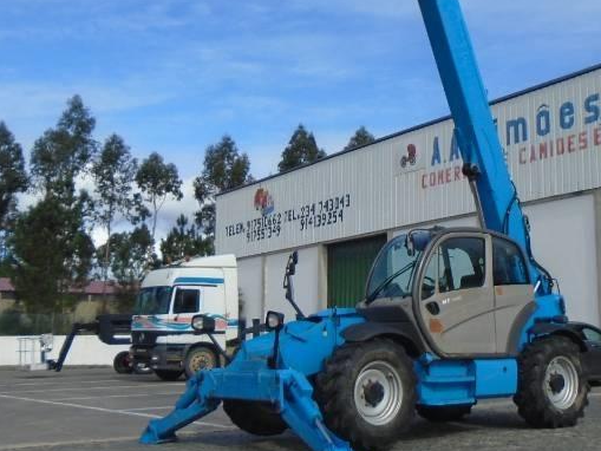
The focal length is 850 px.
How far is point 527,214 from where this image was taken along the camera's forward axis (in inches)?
938

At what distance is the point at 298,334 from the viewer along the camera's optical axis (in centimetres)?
903

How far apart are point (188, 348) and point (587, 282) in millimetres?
10410

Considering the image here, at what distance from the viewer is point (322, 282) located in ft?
107

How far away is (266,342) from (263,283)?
28.0 meters

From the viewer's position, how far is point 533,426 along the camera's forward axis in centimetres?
1003

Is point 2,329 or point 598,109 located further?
point 2,329

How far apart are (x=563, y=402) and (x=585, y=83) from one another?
13.8 meters

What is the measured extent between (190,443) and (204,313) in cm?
1415

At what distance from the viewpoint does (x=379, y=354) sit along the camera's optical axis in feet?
27.8

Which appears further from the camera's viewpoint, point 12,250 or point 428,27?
point 12,250

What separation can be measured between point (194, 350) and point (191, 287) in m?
2.33

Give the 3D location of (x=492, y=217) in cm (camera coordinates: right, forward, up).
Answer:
(257, 1121, 10)

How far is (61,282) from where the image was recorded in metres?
50.5

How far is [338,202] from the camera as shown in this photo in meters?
32.0

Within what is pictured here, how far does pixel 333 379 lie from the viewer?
820 cm

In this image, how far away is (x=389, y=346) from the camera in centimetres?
864

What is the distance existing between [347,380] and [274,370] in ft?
2.39

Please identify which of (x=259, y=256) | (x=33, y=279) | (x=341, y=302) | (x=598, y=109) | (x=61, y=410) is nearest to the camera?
(x=61, y=410)

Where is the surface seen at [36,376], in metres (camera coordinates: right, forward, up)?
(-8.61, 28.60, -4.91)

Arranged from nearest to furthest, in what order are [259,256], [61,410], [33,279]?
[61,410] < [259,256] < [33,279]

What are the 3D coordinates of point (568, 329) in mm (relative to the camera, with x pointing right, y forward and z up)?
(3353, 10496, -1308)
